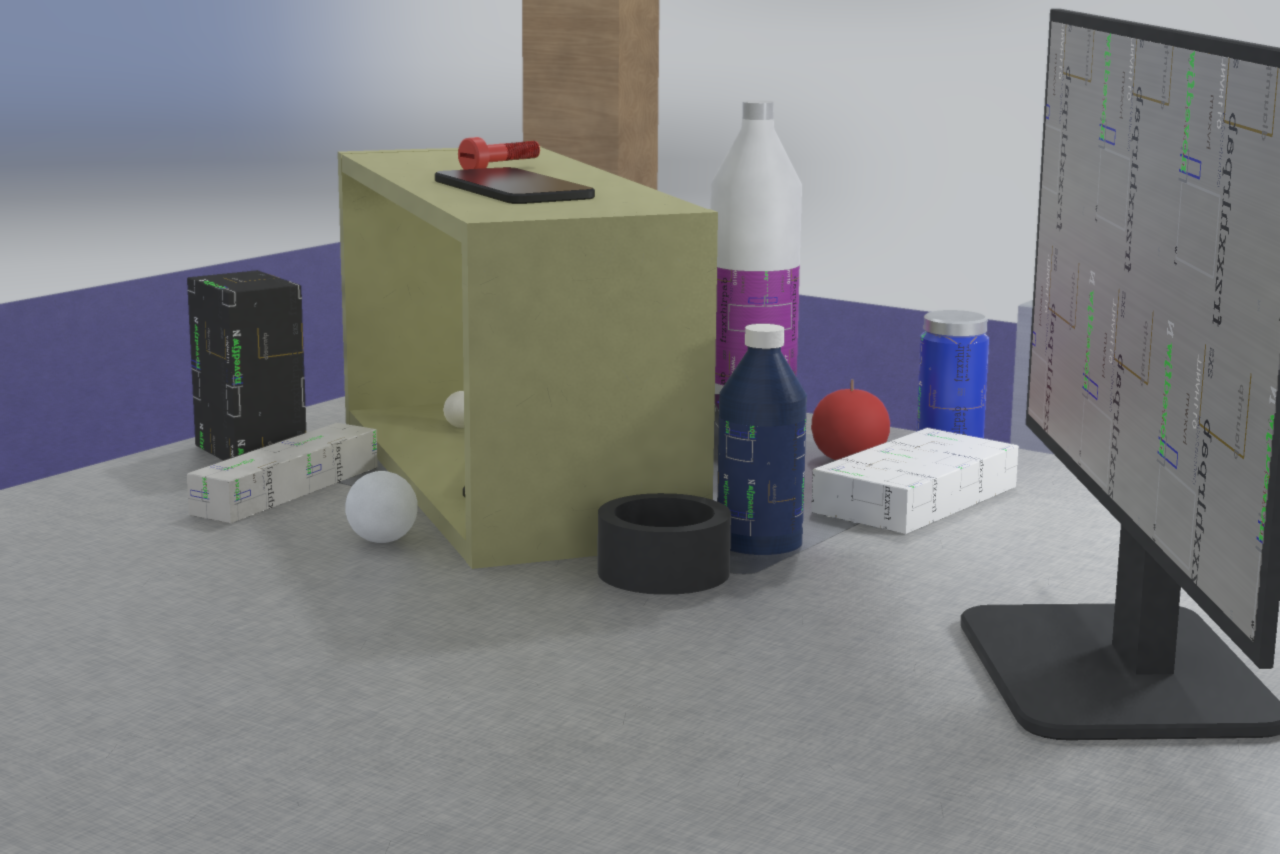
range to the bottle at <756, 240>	6.1 feet
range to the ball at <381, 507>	5.0 feet
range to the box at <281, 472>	5.4 feet
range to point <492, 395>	4.8 feet
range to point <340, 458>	5.6 feet
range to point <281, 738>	3.9 feet
